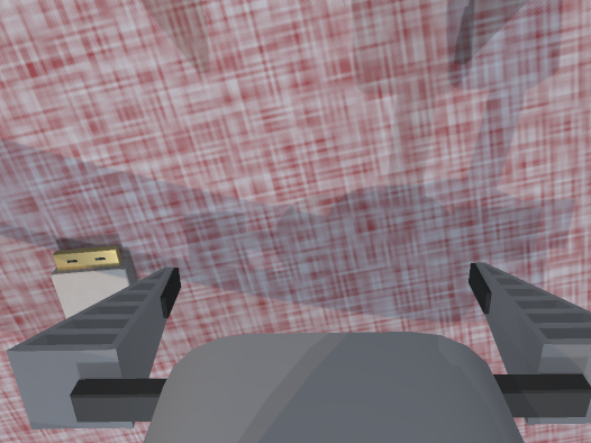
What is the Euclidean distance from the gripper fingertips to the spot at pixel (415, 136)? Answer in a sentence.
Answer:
Measured from the fingertips, the spot at pixel (415, 136) is 0.091 meters away.
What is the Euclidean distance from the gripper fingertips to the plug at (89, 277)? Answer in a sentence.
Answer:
Measured from the fingertips, the plug at (89, 277) is 0.141 meters away.
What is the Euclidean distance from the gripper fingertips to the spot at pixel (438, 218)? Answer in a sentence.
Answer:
Measured from the fingertips, the spot at pixel (438, 218) is 0.098 meters away.
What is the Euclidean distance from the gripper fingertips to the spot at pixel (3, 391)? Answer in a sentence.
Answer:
Measured from the fingertips, the spot at pixel (3, 391) is 0.243 meters away.
